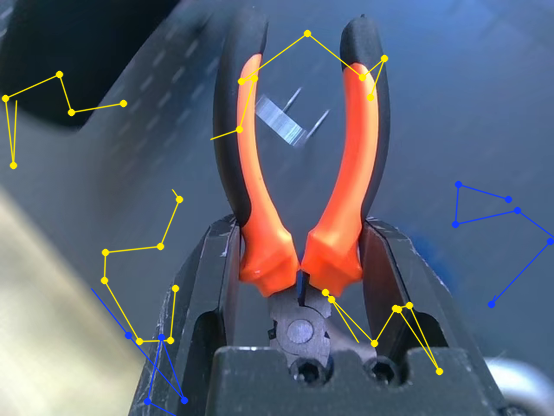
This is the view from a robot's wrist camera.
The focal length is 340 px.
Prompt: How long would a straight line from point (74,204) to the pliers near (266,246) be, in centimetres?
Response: Straight line: 33.6 cm.

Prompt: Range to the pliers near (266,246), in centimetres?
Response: That's 10.9 cm.

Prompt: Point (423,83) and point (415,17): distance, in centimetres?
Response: Looks like 4.2 cm.

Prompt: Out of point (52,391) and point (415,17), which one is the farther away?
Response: Point (52,391) is more distant.

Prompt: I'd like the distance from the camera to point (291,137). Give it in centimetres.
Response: The camera is 26.1 cm from point (291,137).

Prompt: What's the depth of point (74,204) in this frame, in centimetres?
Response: Around 36.8 cm.

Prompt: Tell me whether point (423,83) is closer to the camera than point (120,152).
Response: yes

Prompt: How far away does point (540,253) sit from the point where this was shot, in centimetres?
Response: Its depth is about 21.0 cm.

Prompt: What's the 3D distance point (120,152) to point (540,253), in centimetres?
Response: Looks like 34.4 cm.

